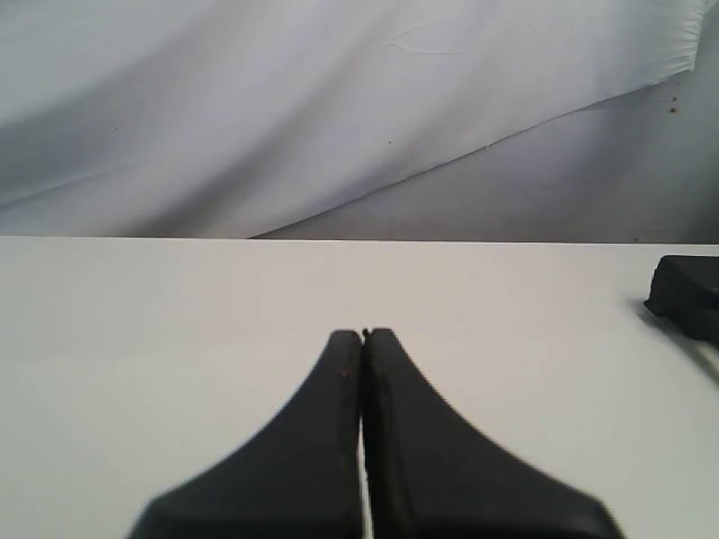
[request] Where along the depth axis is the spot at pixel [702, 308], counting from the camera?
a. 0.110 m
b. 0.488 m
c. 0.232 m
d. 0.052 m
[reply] b. 0.488 m
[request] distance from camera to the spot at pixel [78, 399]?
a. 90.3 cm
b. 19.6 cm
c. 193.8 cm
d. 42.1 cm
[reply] d. 42.1 cm
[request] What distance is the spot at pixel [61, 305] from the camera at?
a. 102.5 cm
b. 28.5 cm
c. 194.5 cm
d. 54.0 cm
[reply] d. 54.0 cm
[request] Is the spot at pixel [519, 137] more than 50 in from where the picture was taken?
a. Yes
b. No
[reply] b. No
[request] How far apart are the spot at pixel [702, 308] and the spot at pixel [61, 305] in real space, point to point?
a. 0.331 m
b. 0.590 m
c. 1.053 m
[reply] b. 0.590 m
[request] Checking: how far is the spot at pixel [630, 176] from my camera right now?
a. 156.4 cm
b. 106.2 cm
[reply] b. 106.2 cm
